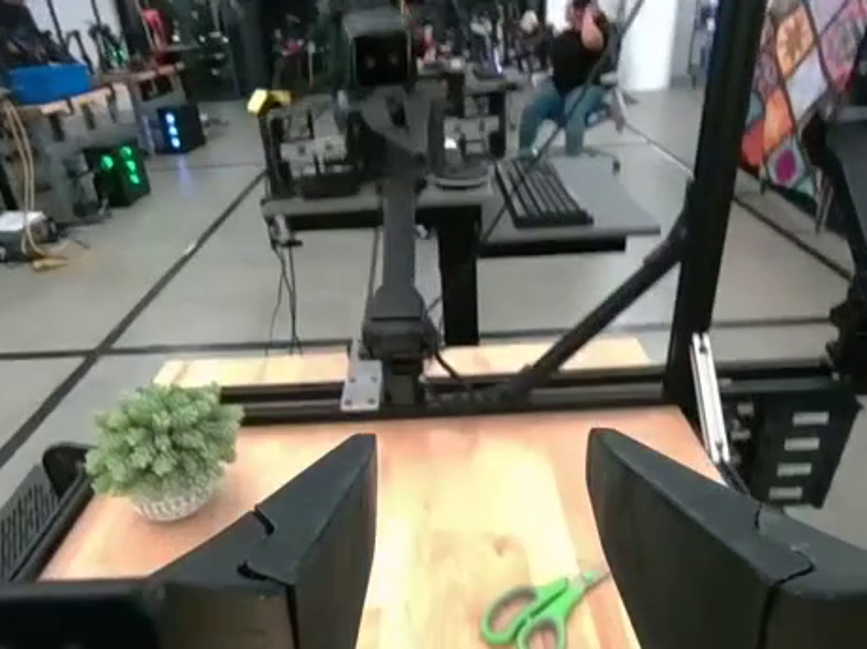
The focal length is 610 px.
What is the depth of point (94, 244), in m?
4.20
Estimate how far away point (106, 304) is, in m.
3.34
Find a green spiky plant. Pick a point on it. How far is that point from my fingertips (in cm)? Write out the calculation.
Where the fingertips would meet: at (481, 450), depth ≈ 11.0 cm
Green spiky plant: at (164, 451), depth ≈ 60.2 cm
Ahead = object depth - fingertip depth = 60.2 - 11.0 = 49.2 cm
Right of the fingertips ≈ -27.0 cm
Down from the fingertips ≈ 8.7 cm
Straight-line distance = √(ahead² + right² + down²) = √(49.2² + (-27.0)² + 8.7²) = 56.8 cm
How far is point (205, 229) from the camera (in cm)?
436.0
